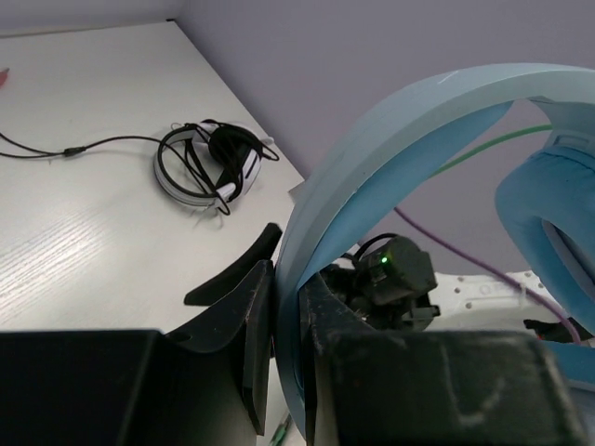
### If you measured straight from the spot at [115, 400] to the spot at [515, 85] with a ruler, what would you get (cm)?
11.9cm

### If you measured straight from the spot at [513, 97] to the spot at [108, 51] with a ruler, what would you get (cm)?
72.9cm

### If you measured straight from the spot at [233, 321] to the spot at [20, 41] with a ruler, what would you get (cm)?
67.9cm

